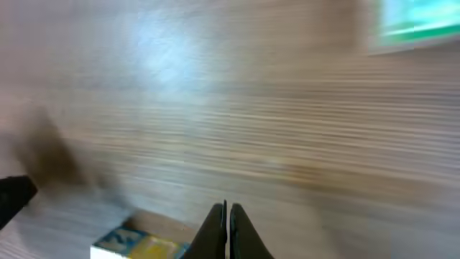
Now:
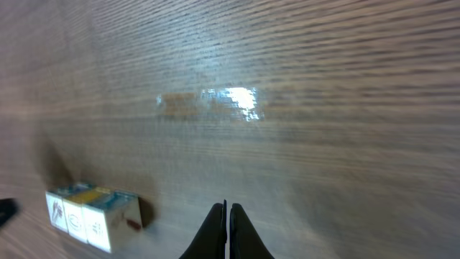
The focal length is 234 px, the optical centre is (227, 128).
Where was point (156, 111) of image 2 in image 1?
[268, 175]
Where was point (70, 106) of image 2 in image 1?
[124, 141]
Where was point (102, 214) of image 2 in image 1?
out of view
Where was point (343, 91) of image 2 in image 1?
out of view
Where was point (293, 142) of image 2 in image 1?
[433, 231]
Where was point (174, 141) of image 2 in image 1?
[286, 207]
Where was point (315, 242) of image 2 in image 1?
out of view
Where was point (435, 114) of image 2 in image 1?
out of view
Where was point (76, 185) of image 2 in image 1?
[120, 233]
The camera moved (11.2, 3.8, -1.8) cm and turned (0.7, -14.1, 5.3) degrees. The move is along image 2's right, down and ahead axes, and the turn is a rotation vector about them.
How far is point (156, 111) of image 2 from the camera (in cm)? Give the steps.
Match in image 1: (268, 175)
Lens distortion: small
With the camera's turn undone = (268, 175) rotated by (-0.7, 14.1, -5.3) degrees = (336, 175)
Parallax in x = 336 − 156 = 180 px
Pixels from centre = 336 − 227 = 109 px
Depth = (focal length × move right − pixels from centre × move ahead) ÷ parallax = (234 × 11.2 − 109 × (-1.8)) ÷ 180 = (2620.8 − (-196.2)) ÷ 180 = 2817 ÷ 180 = 15.7 cm
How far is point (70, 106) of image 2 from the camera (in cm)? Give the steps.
Match in image 1: (124, 141)
Lens distortion: small
With the camera's turn undone = (124, 141) rotated by (-0.7, 14.1, -5.3) degrees = (189, 149)
Parallax in x = 189 − 70 = 119 px
Pixels from centre = 189 − 227 = -38 px
Depth = (focal length × move right − pixels from centre × move ahead) ÷ parallax = (234 × 11.2 − (-38) × (-1.8)) ÷ 119 = (2620.8 − 68.4) ÷ 119 = 2552.4 ÷ 119 = 21.4 cm
